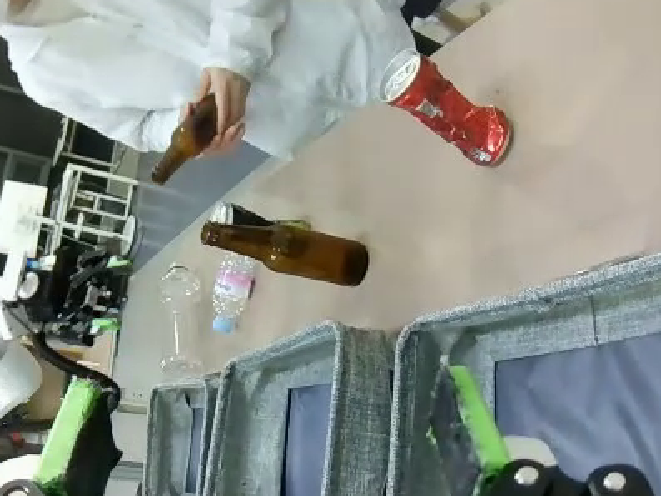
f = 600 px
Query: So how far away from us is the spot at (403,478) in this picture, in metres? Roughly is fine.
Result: 0.46 metres.
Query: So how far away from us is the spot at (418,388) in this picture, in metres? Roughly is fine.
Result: 0.48 metres.
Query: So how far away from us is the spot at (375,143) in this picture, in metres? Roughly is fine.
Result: 0.72 metres.
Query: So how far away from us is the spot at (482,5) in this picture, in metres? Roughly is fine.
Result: 1.92 metres.
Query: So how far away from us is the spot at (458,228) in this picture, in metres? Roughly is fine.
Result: 0.57 metres.
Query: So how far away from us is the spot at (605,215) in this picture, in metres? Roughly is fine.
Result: 0.43 metres.
